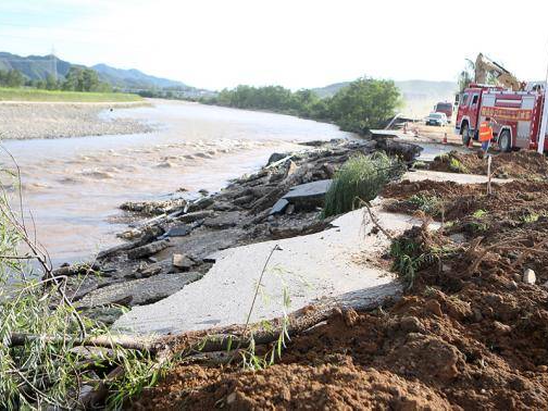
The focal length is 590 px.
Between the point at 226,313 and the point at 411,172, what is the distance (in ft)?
32.9

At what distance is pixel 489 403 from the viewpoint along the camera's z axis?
11.7 ft

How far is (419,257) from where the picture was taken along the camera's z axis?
5684 millimetres

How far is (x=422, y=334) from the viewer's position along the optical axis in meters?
4.16

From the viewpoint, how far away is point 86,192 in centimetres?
1947

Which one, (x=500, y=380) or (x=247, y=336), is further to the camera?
(x=247, y=336)

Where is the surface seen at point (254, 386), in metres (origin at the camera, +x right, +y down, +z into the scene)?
(-0.11, 1.07, 3.48)

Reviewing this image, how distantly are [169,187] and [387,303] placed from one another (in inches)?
669

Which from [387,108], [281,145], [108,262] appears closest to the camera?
[108,262]

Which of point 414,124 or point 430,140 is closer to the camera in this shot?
point 430,140

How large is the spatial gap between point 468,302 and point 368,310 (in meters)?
0.87

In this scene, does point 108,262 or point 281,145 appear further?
point 281,145

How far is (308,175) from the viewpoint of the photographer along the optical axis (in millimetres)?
15493

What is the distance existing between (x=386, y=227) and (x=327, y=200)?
242 centimetres

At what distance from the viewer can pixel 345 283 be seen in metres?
6.53

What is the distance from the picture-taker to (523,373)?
3.95 metres

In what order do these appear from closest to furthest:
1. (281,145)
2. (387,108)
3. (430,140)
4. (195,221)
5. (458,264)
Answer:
(458,264)
(195,221)
(430,140)
(281,145)
(387,108)

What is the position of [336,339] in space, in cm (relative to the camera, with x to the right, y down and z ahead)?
(47, 100, 439)

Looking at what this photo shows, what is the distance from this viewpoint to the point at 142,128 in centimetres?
4820

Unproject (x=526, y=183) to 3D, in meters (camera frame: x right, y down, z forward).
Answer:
(5.30, -0.47, 12.26)

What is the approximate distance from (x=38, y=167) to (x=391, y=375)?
22.9m

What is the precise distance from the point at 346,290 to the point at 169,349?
7.90ft

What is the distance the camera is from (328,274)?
22.7 ft
